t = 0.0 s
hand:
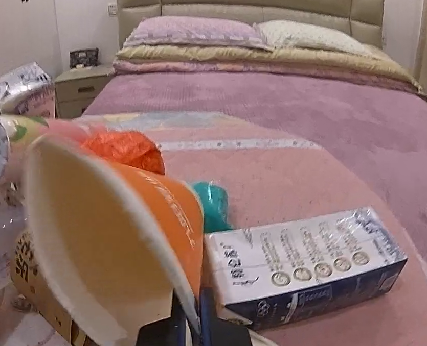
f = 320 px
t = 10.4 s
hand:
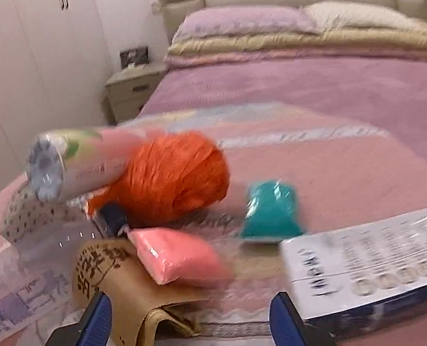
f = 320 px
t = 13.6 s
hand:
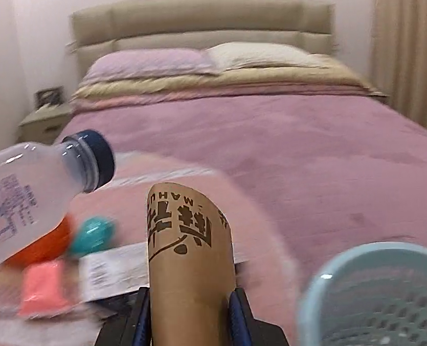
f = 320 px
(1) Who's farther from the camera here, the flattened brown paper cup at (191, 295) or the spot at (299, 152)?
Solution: The spot at (299, 152)
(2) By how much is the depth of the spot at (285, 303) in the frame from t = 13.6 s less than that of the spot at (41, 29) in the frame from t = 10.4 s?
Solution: 114.3 cm
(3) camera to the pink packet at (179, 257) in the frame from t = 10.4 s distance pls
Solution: 17.7 cm
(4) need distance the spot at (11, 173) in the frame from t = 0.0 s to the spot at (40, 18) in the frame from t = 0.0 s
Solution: 209.6 cm
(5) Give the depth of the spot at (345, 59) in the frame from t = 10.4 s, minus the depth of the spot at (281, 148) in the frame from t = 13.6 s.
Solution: 34.5 cm
